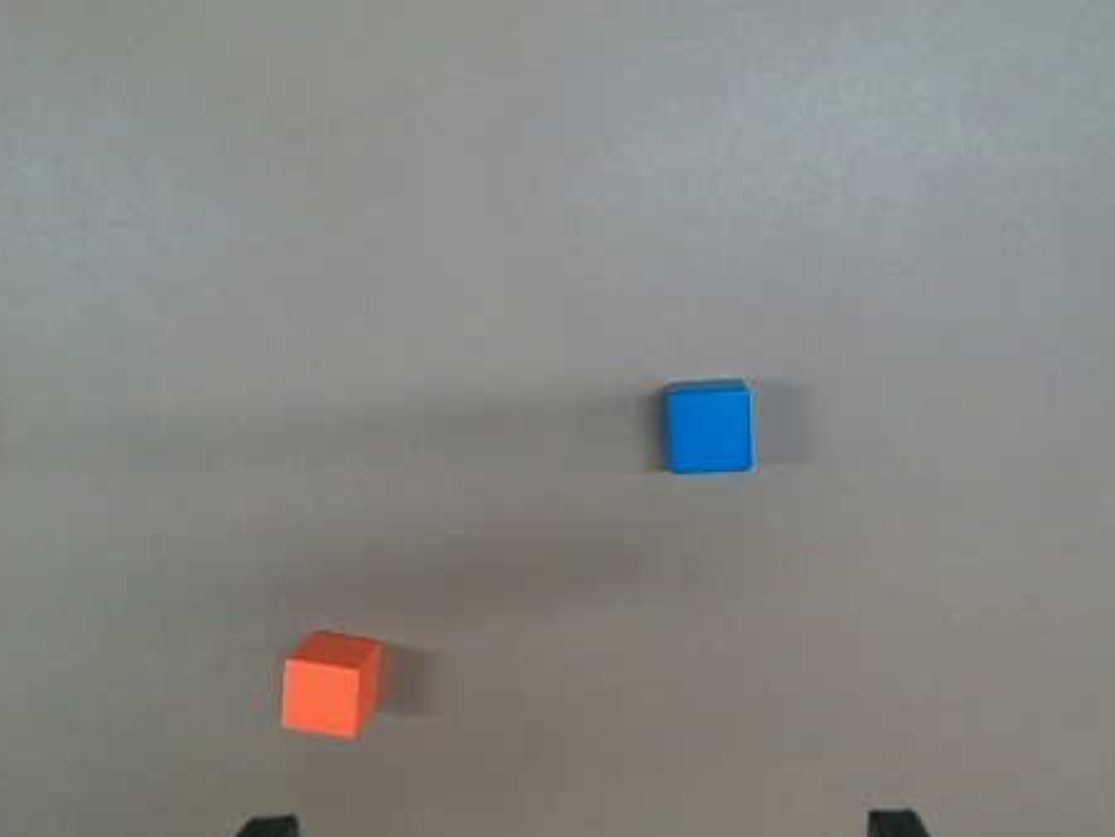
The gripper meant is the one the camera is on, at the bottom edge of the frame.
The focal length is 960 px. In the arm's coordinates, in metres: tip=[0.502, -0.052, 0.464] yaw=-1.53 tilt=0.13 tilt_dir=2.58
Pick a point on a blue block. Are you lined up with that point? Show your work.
Blue block: at (711, 411)
Going straight down, the gripper lands at: (677, 420)
Gap right in the picture ≈ 0.020 m
Gap up in the picture ≈ 0.006 m
Picture right, in the arm's axes = (cos(yaw), sin(yaw)) = (cos(-1.53), sin(-1.53)) = (0.041, -0.999)
Picture up, in the arm's axes = (-sin(yaw), cos(yaw)) = (0.999, 0.041)
Move = gap right * picture right + gap up * picture up = 0.020 * (0.041, -0.999) + 0.006 * (0.999, 0.041) = (0.007, -0.020) m
Target = tip + move = (0.502, -0.052) + (0.007, -0.020) = (0.509, -0.072) m
Length of the move = sqrt(0.007^2 + (-0.020)^2) = 0.021 m
Lined up (within 0.02 m)? 0.021 >= 0.02, so no
